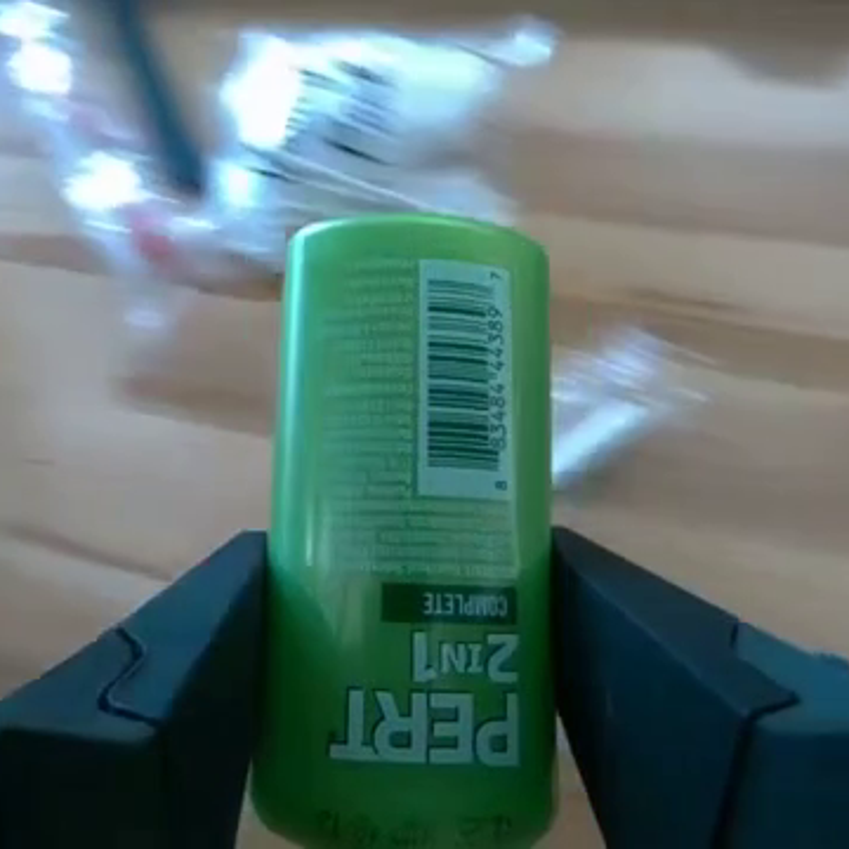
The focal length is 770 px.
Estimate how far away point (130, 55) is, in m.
0.283
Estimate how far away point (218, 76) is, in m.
0.277
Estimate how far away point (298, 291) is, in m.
0.103
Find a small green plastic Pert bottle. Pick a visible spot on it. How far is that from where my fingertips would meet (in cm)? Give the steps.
Where the fingertips would meet: at (413, 555), depth ≈ 10.9 cm
Small green plastic Pert bottle: at (404, 758), depth ≈ 8.4 cm
Forward = object depth − fingertip depth = 8.4 − 10.9 = -2.5 cm
Right of the fingertips ≈ -0.3 cm
Down from the fingertips ≈ 1.8 cm
Straight-line distance = √(forward² + right² + down²) = √((-2.5)² + (-0.3)² + 1.8²) = 3.1 cm
